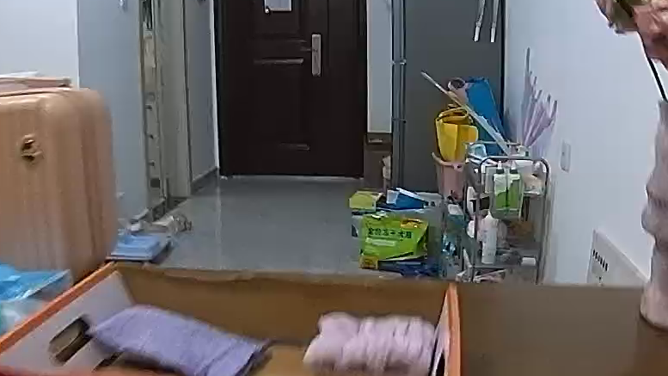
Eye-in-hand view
Input: Should a centred tool travel away from or towards the right side of the frame to grab the purple cloth at pixel (207, 356)? Format: JSON
Output: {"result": "away from"}
Input: Placing a thin print of this photo face up on a lightbox and looking down, which side would the purple cloth at pixel (207, 356) appear on: right or left? Format: JSON
Output: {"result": "left"}
